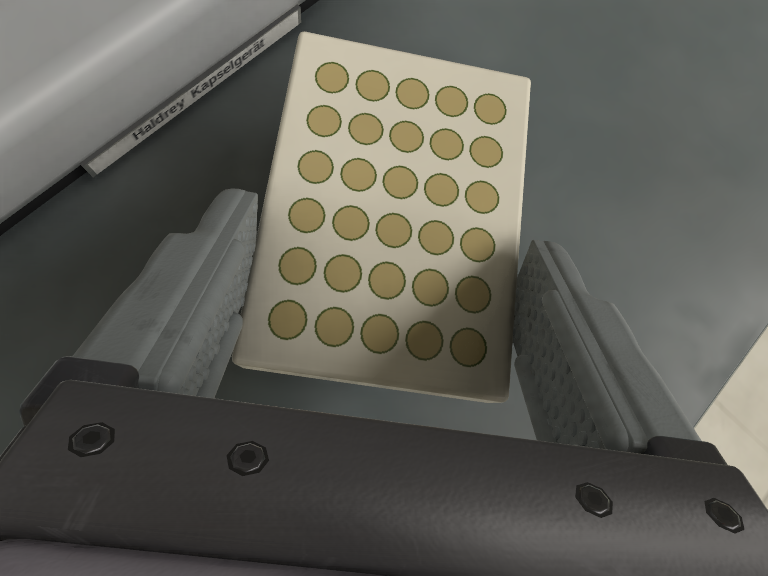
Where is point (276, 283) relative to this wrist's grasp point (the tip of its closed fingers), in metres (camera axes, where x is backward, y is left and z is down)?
(0.009, 0.033, 0.008)

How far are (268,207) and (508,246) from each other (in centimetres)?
7.4

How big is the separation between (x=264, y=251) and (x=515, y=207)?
7.9cm

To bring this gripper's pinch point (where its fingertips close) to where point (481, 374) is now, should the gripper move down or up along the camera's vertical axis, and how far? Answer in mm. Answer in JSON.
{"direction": "down", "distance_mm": 35}

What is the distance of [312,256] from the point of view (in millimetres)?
147

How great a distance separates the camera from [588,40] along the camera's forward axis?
25.2cm

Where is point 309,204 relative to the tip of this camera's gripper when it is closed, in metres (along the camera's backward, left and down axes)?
(0.002, 0.024, -0.016)

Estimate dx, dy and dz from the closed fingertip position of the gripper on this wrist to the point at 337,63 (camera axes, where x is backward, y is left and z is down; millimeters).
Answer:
(-10, 17, -63)

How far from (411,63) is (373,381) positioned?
104 mm

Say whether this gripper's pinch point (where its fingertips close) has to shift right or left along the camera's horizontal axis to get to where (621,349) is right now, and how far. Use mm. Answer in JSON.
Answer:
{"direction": "right", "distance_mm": 50}

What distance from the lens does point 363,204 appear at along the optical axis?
0.502 feet

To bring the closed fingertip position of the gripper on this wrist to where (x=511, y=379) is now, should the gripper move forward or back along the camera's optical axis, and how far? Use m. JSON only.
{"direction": "forward", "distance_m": 0.054}

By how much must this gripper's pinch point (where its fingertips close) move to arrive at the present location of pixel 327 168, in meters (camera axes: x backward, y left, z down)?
(-0.001, 0.019, -0.027)

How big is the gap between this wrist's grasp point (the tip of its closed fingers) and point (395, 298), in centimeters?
1.4

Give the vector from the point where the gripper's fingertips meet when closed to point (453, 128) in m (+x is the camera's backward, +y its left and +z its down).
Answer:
(-0.010, -0.021, -0.042)

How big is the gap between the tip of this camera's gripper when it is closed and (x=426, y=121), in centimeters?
4.7

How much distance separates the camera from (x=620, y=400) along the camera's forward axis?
96mm

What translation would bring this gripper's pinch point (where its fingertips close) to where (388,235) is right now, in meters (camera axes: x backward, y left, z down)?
(0.001, 0.000, -0.006)

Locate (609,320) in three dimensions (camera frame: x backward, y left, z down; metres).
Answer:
(-0.117, -0.053, 0.008)

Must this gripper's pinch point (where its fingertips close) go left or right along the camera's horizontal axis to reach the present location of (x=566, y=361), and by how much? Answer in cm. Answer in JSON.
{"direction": "right", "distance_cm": 4.0}
